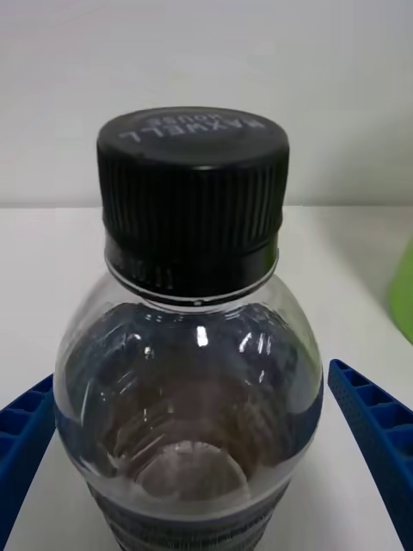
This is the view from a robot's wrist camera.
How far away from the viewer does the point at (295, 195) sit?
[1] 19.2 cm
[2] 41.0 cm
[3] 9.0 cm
[2] 41.0 cm
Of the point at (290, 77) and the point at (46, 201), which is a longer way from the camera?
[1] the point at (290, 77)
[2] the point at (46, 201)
[2] the point at (46, 201)
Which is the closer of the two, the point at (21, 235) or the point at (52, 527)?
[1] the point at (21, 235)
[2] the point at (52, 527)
[2] the point at (52, 527)
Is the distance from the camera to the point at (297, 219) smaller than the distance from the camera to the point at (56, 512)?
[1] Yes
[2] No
[2] No
